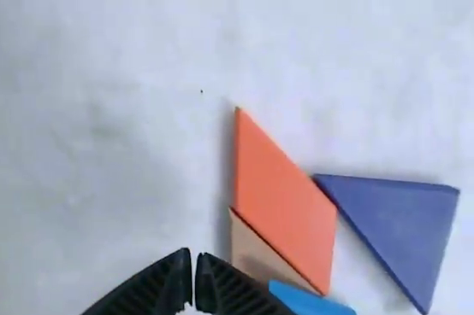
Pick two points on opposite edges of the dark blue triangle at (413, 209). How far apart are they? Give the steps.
Physical span ≈ 3.1 cm
Opposite edges: (367, 246), (444, 185)
Span in pixels = sqrt((444 - 367)^2 + (246 - 185)^2) = 98 px
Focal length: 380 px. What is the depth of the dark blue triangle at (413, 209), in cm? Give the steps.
Depth = focal length * physical span / span in pixels = 380 * 3.1 / 98 = 12.0 cm
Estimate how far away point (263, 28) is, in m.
0.120
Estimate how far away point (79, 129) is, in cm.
13.2
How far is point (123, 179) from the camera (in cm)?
13.7
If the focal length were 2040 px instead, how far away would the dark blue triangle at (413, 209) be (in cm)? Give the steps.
Depth = focal length * physical span / span in pixels = 2040 * 3.1 / 98 = 64.5 cm
